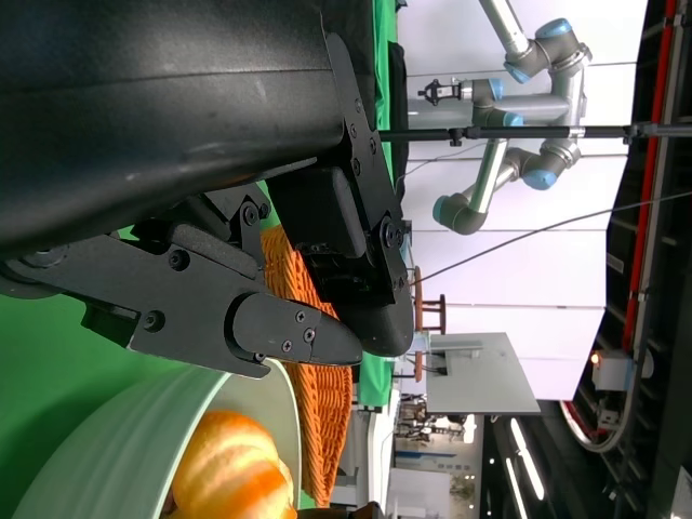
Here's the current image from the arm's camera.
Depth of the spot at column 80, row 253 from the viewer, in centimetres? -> I'd estimate 7cm.
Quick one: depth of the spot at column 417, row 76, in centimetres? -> Approximately 202cm.
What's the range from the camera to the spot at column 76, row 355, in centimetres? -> About 22cm.
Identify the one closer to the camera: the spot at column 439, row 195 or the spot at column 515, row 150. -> The spot at column 515, row 150 is the nearer one.
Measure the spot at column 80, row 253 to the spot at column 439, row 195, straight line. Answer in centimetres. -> They're about 217cm apart.
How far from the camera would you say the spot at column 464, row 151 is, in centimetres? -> Roughly 203cm.
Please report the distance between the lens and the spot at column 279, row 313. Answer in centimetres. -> The camera is 11cm from the spot at column 279, row 313.
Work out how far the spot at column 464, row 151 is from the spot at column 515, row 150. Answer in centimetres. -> I'd say 30cm.
